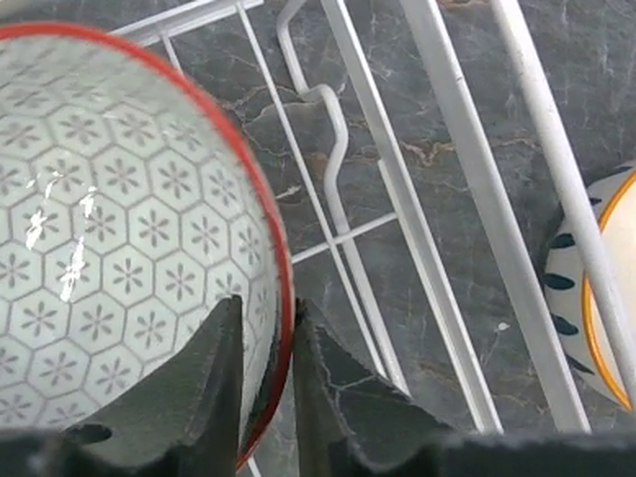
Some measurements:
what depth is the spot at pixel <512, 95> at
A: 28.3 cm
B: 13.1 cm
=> A
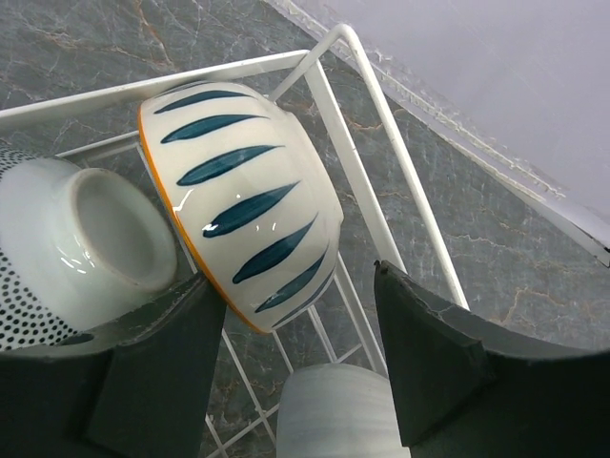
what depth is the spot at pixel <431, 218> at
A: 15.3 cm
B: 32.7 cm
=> A
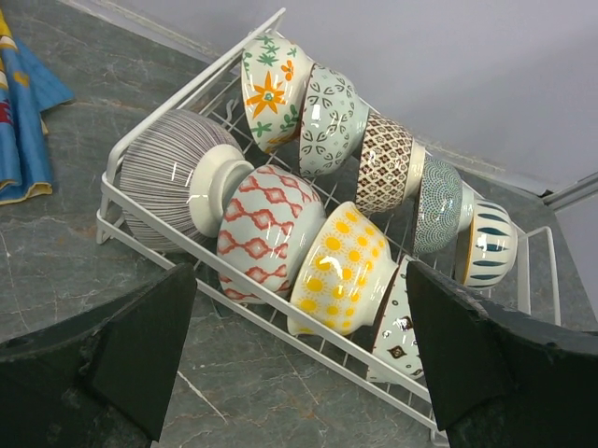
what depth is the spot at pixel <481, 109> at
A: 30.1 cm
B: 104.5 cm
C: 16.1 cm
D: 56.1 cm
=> D
